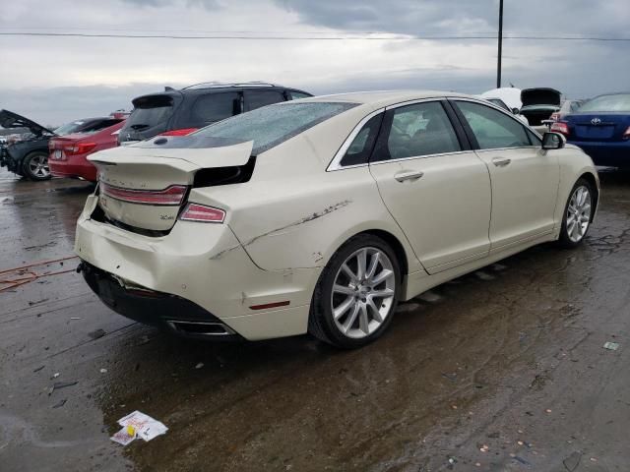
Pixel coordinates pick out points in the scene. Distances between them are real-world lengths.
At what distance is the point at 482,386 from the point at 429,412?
39cm

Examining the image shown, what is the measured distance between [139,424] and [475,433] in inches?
63.3

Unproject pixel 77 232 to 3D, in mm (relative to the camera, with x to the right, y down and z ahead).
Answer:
(-1524, -22, 3586)

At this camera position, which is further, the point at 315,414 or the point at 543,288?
the point at 543,288

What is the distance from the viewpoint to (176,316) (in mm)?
2859

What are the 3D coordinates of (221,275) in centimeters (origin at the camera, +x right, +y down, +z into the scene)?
(-46, 20, 278)

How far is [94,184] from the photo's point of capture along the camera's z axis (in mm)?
12328

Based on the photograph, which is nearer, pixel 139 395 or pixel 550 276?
pixel 139 395

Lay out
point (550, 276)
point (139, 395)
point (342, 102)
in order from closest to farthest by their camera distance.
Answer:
point (139, 395) < point (342, 102) < point (550, 276)

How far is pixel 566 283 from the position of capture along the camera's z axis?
4.44 m

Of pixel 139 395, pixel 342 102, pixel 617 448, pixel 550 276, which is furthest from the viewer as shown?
pixel 550 276

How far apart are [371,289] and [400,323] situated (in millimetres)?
521

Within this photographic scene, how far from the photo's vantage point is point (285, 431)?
2635 millimetres

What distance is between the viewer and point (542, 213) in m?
4.75

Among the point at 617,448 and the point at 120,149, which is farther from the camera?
the point at 120,149

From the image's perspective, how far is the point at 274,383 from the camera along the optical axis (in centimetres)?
308

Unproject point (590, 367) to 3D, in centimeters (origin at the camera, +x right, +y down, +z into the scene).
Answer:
(152, 73, 310)

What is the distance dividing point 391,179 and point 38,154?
1260 centimetres

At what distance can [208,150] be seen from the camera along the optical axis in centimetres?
302

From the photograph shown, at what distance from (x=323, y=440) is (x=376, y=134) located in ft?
6.28

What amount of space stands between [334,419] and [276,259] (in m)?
0.85

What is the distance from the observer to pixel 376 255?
339 cm

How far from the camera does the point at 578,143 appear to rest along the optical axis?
8961 mm
